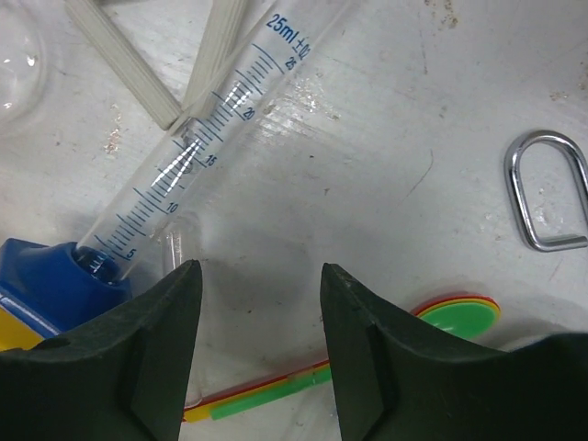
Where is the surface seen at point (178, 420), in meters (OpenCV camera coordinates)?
(-0.032, 0.055, 0.108)

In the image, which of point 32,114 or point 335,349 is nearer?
point 335,349

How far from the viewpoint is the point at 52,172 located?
15.0cm

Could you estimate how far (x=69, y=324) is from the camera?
119 mm

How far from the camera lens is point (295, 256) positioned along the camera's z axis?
16.1cm

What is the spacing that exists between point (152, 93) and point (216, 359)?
0.110 meters

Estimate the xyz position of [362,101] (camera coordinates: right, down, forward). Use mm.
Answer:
(26, -45, 153)

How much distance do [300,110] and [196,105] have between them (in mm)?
40

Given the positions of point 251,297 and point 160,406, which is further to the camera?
point 251,297

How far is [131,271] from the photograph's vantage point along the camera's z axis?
0.158m

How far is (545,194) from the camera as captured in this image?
0.162 metres

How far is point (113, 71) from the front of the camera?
0.477 ft

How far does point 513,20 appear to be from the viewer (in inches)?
5.97

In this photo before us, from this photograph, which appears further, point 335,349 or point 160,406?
point 335,349

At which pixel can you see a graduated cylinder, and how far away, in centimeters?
(194, 147), 15.1 centimeters

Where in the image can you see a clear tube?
(180,238)

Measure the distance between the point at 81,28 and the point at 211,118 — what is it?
0.057m

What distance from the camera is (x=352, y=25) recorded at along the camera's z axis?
0.487 ft

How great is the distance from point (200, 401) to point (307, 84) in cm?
13.8
